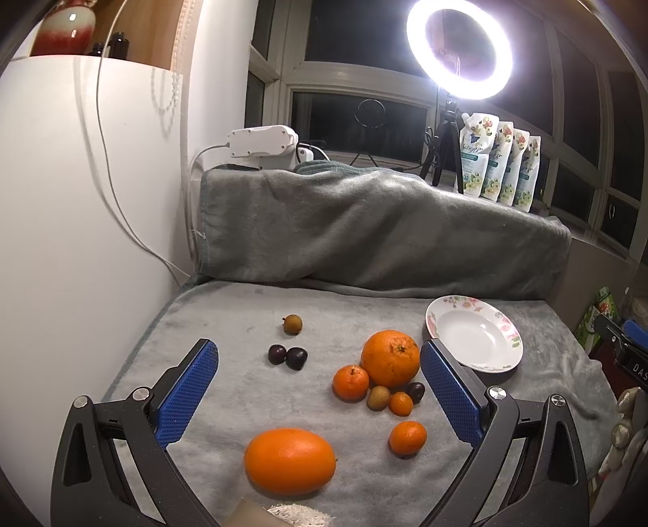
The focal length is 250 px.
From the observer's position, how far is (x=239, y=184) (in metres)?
0.38

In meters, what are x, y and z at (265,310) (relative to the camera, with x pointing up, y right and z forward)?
(-0.064, -0.084, 0.383)

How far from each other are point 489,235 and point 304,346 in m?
0.39

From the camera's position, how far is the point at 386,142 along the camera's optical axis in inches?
41.12

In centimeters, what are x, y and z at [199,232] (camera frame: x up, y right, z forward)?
(6.1, -19.7, 37.6)

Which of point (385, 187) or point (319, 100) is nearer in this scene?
point (385, 187)

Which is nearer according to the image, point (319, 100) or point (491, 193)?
point (491, 193)

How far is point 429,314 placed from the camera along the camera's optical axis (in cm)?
35.3

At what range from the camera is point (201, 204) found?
1.219ft

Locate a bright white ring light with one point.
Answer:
(460, 49)

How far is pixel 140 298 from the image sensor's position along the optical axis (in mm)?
298

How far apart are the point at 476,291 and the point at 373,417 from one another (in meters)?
0.36

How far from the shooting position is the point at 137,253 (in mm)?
287

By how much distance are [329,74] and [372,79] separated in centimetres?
18.6

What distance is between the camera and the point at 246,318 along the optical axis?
0.36 m

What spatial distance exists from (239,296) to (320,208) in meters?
0.20

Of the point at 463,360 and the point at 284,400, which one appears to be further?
the point at 463,360

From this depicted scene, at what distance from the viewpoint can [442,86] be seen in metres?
0.35
